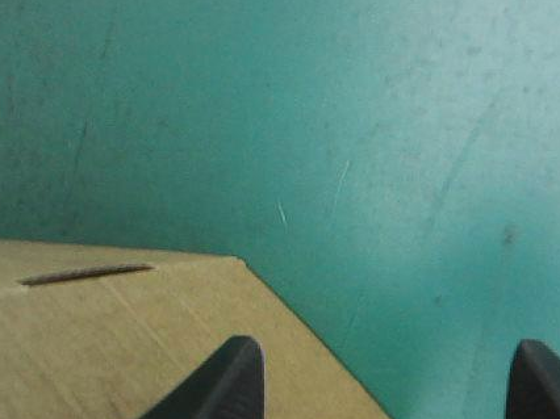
What distance separates the brown cardboard box seen at (67,355) from the camera (cm)?
16
Give the horizontal offset in the image from the fingertips to the brown cardboard box seen at (67,355). In cm, please. Count right as positive.
-8
